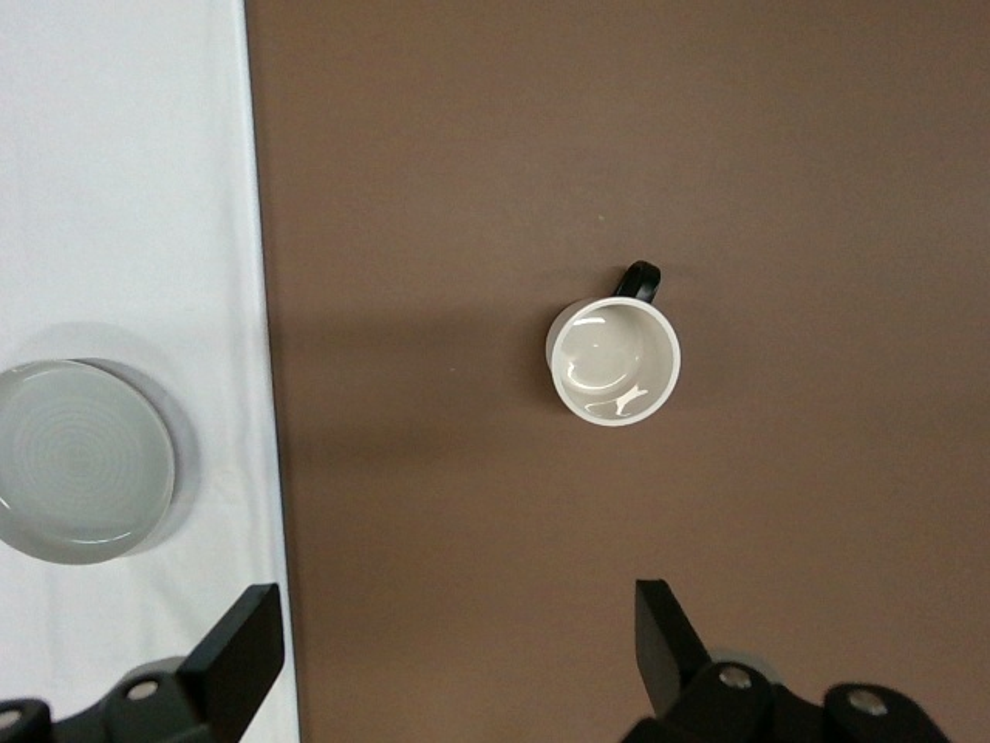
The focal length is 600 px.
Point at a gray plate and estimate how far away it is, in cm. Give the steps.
Location: (82, 458)
Edges: (90, 364), (90, 564)
Span in pixels = 564 − 364 = 200 px
True span ≈ 18.1 cm
Distance = focal length × true span ÷ span in pixels = 600 × 18.1 ÷ 200 = 54.3 cm
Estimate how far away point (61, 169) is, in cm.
48.5
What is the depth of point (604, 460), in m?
0.539
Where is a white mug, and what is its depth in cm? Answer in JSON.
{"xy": [614, 361], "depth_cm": 52.0}
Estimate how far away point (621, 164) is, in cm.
49.5
